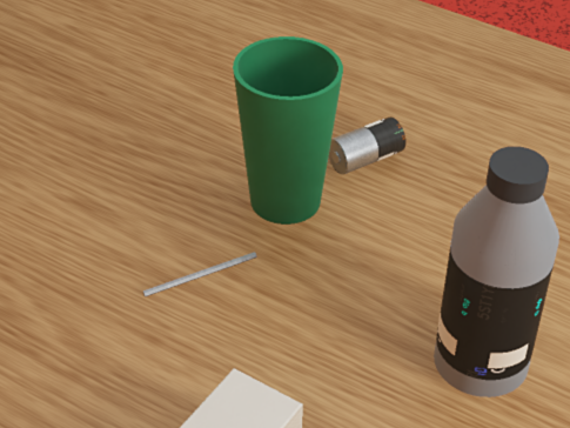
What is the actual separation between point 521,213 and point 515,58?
0.359 m

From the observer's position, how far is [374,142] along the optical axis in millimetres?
790

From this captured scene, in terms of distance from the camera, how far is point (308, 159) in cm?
72.0

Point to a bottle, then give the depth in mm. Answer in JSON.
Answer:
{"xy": [497, 278], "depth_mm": 591}

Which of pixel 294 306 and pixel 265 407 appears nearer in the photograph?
pixel 265 407

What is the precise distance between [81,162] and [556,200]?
1.073ft

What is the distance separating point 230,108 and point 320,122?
164mm

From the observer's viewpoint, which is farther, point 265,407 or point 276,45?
point 276,45

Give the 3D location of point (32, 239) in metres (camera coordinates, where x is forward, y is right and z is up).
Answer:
(0.746, -0.161, -0.016)

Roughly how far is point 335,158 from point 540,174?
0.241m

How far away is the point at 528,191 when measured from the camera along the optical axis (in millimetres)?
567

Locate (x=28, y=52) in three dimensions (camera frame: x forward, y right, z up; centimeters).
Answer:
(90.2, -19.8, 12.5)

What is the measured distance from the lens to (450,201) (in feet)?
2.557

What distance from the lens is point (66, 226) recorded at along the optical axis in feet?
2.479

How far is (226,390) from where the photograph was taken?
1.998 ft

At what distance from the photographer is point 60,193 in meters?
0.780

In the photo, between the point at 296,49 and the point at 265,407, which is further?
the point at 296,49

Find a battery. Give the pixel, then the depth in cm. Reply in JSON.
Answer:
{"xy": [367, 145], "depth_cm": 78.8}

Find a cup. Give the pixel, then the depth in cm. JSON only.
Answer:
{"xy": [287, 124], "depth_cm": 69.4}

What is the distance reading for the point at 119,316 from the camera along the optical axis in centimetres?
69.7
